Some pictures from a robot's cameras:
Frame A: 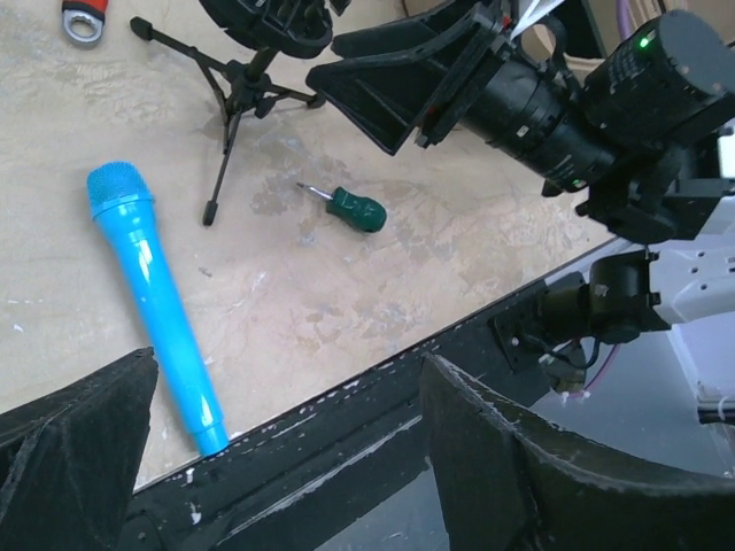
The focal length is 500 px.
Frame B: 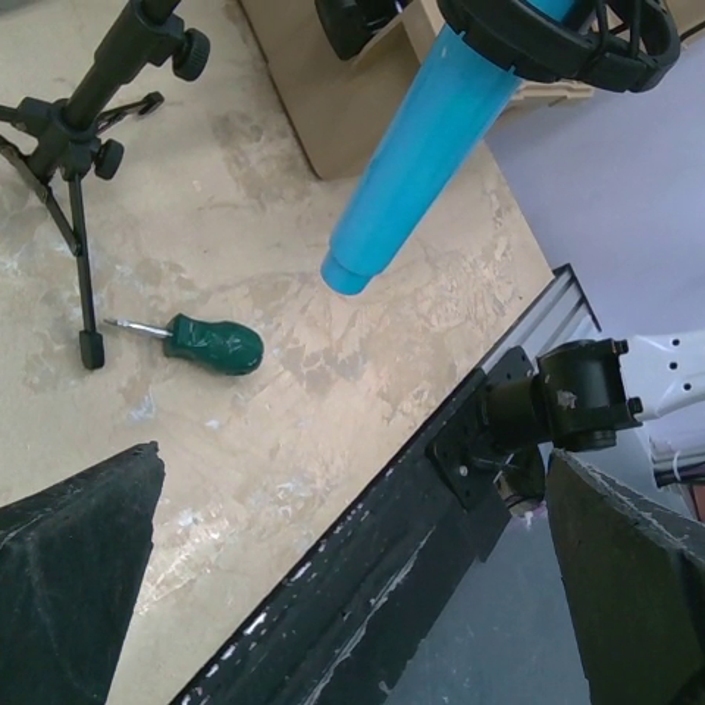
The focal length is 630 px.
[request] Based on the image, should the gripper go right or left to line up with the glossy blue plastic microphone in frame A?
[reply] left
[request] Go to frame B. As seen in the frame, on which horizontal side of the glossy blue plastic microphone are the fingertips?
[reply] left
